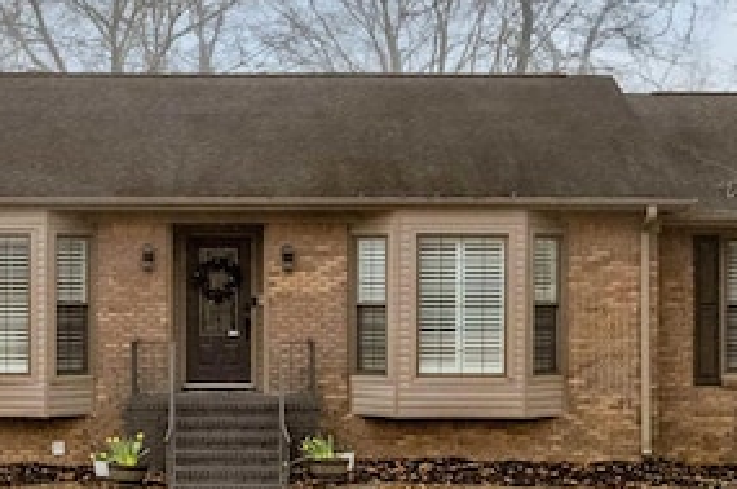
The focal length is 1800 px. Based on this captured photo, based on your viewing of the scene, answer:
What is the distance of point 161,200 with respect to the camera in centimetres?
1998

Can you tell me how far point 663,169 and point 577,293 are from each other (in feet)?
5.76

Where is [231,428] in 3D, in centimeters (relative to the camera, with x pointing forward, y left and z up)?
(1976, 150, -202)

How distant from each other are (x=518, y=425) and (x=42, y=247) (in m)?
5.74

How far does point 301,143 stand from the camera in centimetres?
2130

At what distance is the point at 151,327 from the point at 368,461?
2.88 meters

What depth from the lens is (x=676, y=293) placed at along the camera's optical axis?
21506 millimetres

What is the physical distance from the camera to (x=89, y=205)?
20.0m

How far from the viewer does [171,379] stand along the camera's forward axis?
771 inches

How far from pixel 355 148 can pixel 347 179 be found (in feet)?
2.66

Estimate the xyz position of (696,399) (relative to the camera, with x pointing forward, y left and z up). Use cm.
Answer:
(2145, -381, -181)

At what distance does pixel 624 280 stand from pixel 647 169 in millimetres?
1308

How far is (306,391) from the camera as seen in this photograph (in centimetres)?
2037

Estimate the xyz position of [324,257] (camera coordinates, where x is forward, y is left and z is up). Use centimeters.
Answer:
(2050, 50, -15)

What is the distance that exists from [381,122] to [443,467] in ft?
14.3

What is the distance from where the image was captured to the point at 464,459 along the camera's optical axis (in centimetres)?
2051

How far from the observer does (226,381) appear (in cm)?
2093

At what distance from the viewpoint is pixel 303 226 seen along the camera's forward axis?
20477 millimetres
